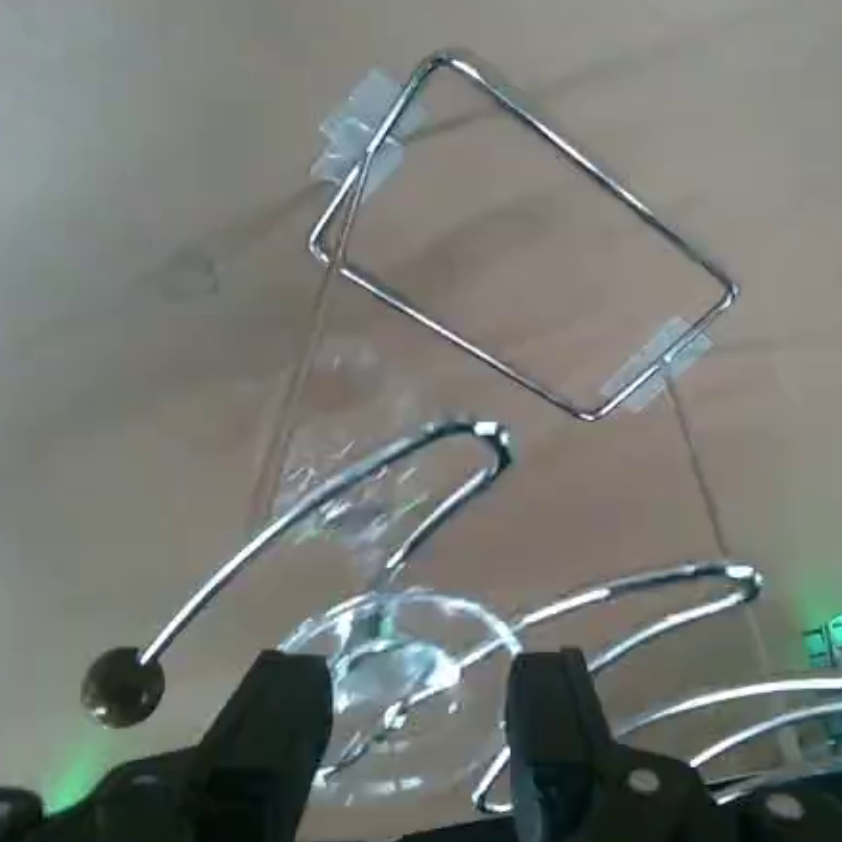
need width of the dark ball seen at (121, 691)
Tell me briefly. 1.9 centimeters
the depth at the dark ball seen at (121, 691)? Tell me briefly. Roughly 18.6 centimeters from the viewpoint.
